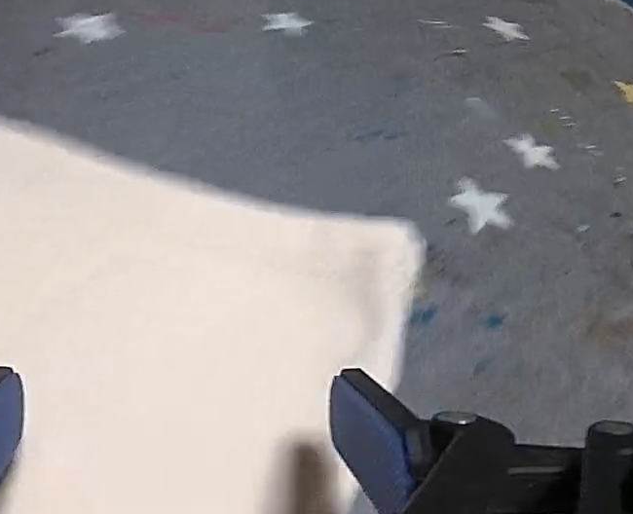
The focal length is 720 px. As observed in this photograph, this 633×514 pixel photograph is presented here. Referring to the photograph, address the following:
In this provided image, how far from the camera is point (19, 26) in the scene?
1.021 feet

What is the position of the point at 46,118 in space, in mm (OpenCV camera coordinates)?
(-105, -55, 268)

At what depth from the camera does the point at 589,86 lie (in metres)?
0.380

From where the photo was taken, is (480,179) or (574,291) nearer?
(574,291)

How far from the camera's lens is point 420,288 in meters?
0.245

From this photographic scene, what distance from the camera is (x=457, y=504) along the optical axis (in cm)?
7.8

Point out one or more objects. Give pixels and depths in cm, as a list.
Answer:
- grey star-print table [273, 77]: 31.7 cm

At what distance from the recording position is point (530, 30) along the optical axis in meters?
0.413

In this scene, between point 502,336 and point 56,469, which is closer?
point 56,469

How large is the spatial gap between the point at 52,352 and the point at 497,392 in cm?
13.4

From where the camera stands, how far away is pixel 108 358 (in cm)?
19.1

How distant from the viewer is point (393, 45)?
36.2cm

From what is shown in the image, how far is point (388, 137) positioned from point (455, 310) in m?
0.093

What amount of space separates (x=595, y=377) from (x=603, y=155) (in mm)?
139

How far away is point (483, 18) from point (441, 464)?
37.3cm

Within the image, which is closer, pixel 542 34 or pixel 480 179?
pixel 480 179

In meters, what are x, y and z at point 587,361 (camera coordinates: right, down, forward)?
(0.095, 0.036, 0.237)

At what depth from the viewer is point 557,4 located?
45.4 centimetres
